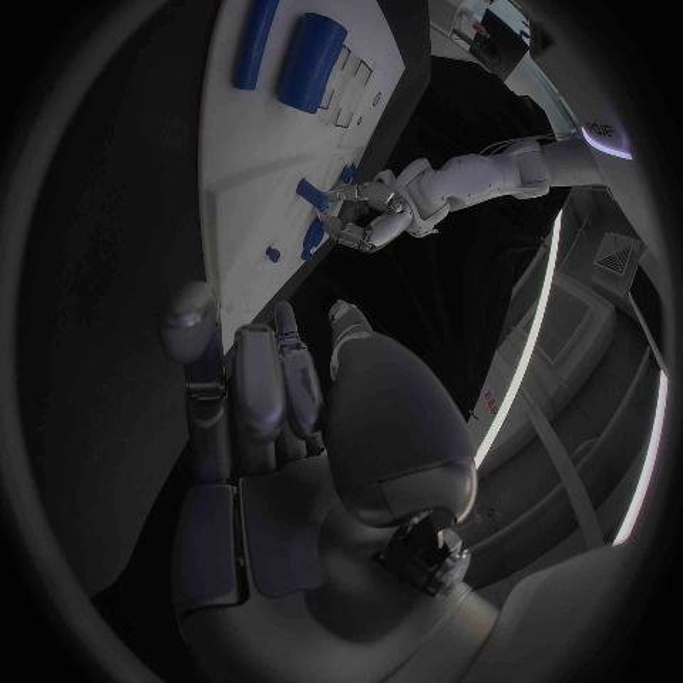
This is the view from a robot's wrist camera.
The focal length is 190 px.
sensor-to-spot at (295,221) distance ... 0.236 m
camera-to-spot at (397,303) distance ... 0.863 m
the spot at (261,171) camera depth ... 0.123 m
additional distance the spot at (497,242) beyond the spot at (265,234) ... 0.650 m
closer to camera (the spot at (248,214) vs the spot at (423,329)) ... the spot at (248,214)
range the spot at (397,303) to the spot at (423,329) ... 0.175 m
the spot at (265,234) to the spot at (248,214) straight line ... 0.048 m
